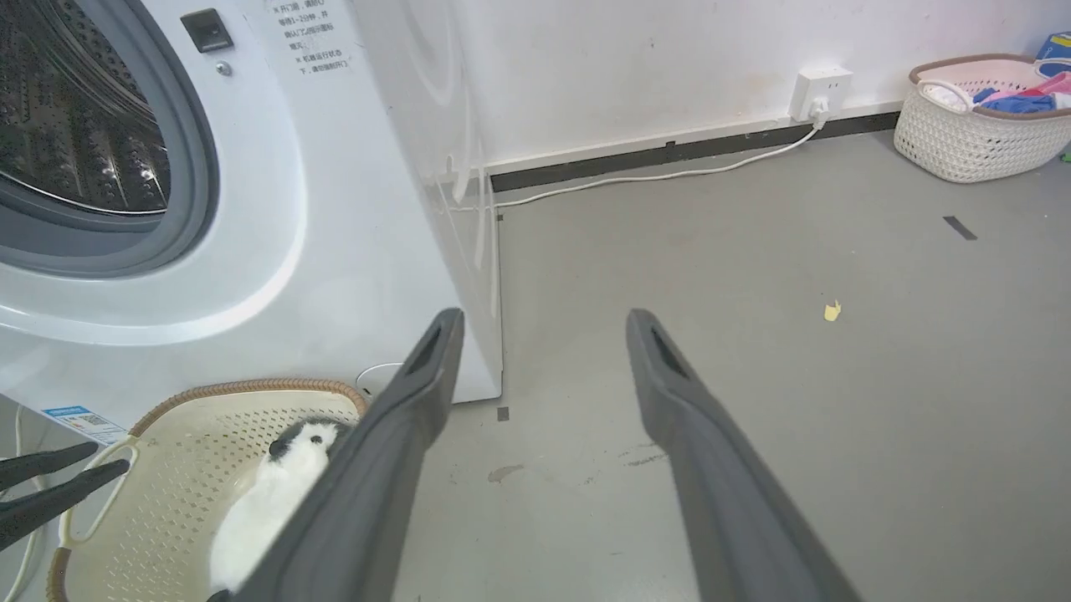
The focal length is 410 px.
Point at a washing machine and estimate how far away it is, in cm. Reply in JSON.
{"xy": [247, 206], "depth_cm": 33.0}
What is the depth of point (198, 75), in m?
0.258
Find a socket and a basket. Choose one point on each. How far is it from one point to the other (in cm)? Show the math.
Socket: pixel (820, 82), depth ≈ 77.4 cm
Basket: pixel (972, 143), depth ≈ 67.8 cm
Offset in the image plane ≈ 26.0 cm
Depth offset = 77.4 − 67.8 = 9.6 cm
Distance = √(offset in the image plane² + depth offset²) = √(26.0² + 9.6²) = 27.7 cm
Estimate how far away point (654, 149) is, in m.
0.864
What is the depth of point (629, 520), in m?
0.456
